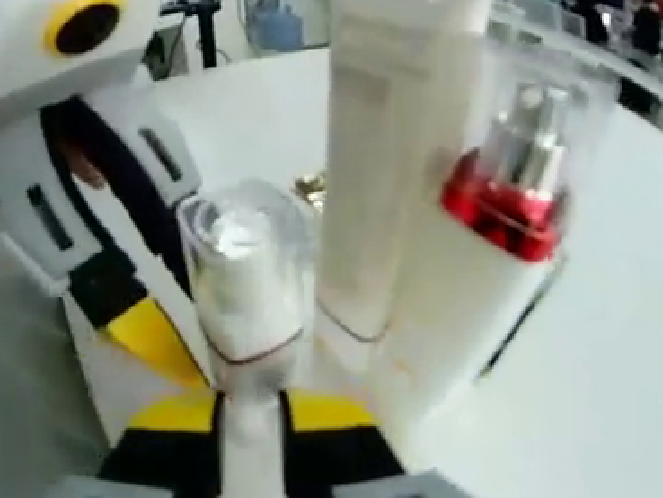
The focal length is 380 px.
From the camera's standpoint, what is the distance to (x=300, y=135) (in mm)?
386

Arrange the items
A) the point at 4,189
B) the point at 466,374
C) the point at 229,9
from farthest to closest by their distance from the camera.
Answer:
1. the point at 229,9
2. the point at 466,374
3. the point at 4,189

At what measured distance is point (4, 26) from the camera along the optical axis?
0.185 feet

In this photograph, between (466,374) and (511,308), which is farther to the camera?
(466,374)

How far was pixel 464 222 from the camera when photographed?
9.6 centimetres

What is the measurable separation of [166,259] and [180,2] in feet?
1.854

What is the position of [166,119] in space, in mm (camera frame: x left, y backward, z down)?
(68, -140, -54)

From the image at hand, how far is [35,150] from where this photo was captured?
0.317ft

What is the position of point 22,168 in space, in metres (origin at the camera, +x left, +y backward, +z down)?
(0.102, -0.093, -0.026)

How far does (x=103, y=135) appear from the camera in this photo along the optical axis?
12.2 centimetres

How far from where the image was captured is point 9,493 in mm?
106

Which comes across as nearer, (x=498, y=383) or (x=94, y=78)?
(x=94, y=78)

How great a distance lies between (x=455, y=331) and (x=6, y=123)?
0.163m

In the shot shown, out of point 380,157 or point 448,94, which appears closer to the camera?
point 448,94

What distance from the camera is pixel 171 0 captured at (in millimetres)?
478

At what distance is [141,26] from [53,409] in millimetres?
192

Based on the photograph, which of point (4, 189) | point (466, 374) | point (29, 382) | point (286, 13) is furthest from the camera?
point (286, 13)

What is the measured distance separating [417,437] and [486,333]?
85mm

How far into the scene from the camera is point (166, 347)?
118 mm

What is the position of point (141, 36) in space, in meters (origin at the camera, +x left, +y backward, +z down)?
(0.063, -0.104, -0.074)

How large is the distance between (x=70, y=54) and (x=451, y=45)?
0.360ft

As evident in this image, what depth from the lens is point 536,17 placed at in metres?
2.477

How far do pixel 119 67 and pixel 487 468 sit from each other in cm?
24.0
